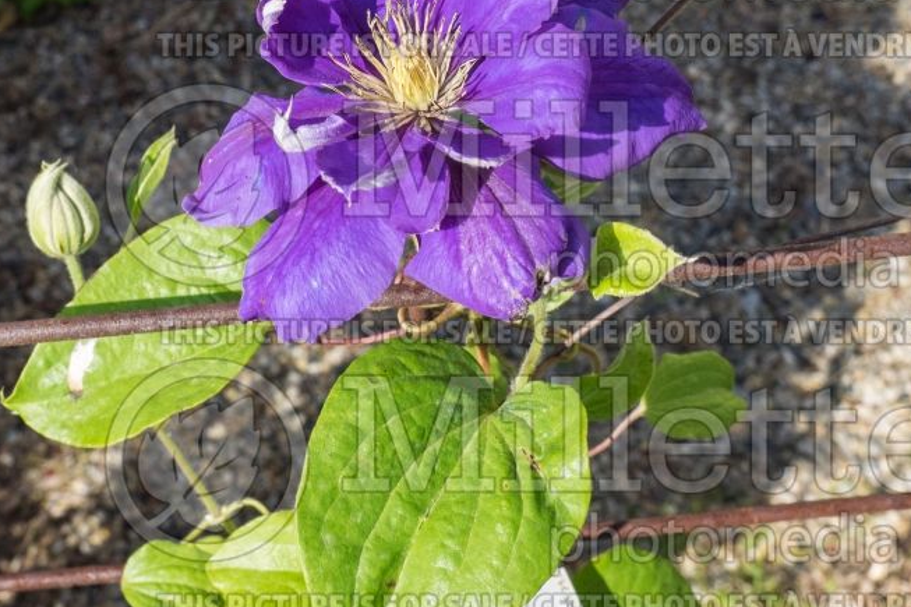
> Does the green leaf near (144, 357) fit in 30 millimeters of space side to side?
No.
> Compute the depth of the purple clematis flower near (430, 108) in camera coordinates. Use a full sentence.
Relative to the camera, the purple clematis flower near (430, 108) sits at a depth of 483 millimeters.
